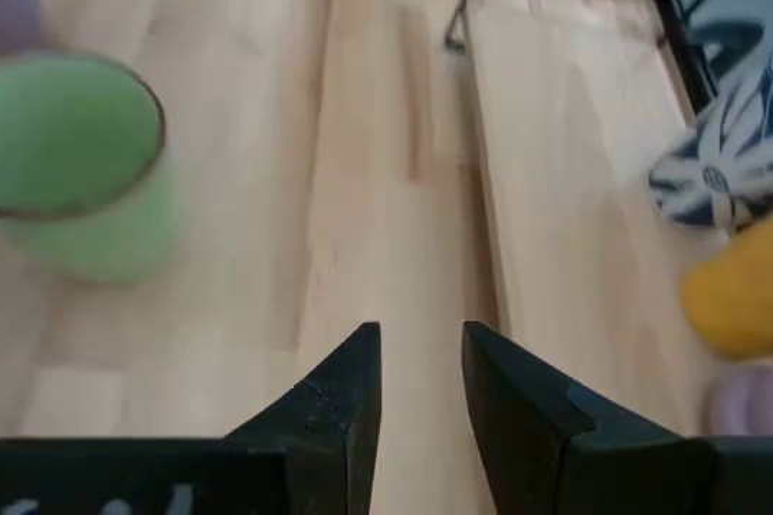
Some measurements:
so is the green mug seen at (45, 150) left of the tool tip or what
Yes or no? yes
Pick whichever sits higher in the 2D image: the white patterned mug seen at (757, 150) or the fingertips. the white patterned mug seen at (757, 150)
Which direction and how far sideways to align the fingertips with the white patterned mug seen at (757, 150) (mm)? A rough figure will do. right: 209 millimetres
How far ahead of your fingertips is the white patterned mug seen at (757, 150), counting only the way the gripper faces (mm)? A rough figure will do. 182 millimetres
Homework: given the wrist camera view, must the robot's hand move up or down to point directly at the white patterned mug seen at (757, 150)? up
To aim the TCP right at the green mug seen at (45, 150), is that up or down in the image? up
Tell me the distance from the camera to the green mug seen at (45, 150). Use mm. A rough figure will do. 235 millimetres
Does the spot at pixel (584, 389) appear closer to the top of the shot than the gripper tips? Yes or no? no
